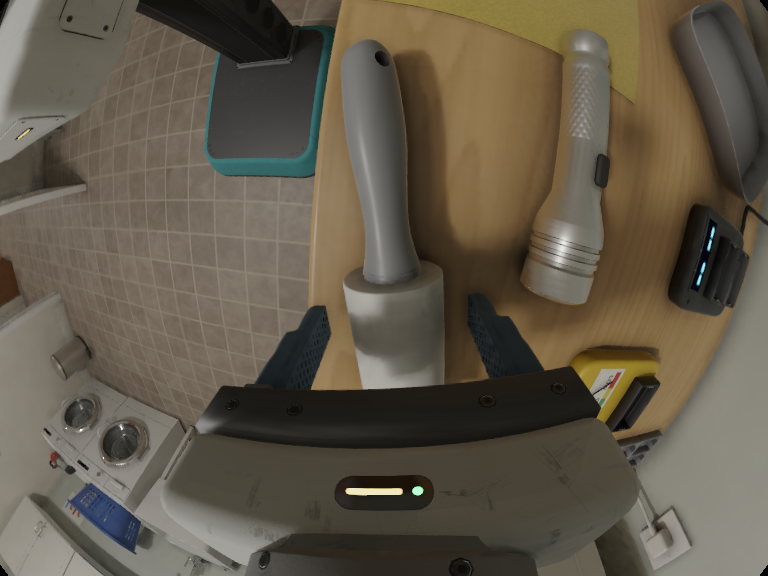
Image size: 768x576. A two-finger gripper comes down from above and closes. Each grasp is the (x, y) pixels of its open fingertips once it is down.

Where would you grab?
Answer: [[508, 168], [616, 140]]

